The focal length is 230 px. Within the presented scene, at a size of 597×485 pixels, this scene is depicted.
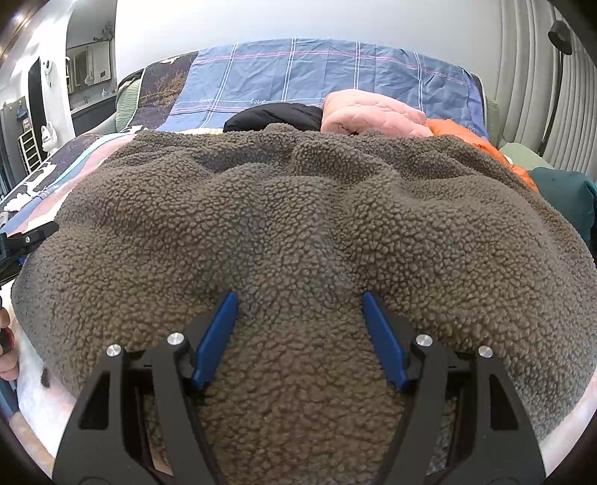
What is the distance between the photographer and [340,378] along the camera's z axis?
0.086 m

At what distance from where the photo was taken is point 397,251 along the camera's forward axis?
0.123 meters

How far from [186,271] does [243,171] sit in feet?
0.303

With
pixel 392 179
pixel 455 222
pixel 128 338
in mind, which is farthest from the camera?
pixel 392 179

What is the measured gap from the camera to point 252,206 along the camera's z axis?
0.496 feet

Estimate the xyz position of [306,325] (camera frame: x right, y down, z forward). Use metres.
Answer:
(0.004, 0.043, 0.110)

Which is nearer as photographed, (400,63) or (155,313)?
(155,313)

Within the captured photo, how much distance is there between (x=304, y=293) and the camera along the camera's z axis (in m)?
0.122

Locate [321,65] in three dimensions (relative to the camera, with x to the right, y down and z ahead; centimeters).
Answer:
(10.2, -78.6, 83.1)

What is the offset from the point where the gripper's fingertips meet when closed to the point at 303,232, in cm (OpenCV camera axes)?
(0.2, -4.0, 1.1)

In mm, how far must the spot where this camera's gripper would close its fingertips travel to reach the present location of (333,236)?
45

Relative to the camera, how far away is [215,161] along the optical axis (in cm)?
20.2

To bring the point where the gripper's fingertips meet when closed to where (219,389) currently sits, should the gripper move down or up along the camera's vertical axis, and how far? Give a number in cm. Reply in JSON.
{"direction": "down", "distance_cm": 2.8}

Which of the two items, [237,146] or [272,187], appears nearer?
[272,187]

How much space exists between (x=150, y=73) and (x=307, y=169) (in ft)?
4.918

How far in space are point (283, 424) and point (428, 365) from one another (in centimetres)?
5.9

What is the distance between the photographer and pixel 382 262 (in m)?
0.126

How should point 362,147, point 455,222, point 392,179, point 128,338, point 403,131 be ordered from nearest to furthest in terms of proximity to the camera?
point 128,338 < point 455,222 < point 392,179 < point 362,147 < point 403,131

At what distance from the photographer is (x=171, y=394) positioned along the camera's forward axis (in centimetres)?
5.1

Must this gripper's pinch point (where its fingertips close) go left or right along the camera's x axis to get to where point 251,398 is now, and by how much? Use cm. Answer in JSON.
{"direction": "left", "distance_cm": 2.0}

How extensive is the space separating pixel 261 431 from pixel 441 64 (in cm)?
136.0

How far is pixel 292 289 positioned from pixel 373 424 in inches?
3.18

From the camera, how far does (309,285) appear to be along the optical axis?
124mm

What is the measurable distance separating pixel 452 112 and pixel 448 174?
0.967m

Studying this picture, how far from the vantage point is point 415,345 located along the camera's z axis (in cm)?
7.4

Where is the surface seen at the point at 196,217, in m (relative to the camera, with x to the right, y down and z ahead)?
(-0.064, -0.013, 0.134)

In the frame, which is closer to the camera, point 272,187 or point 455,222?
point 455,222
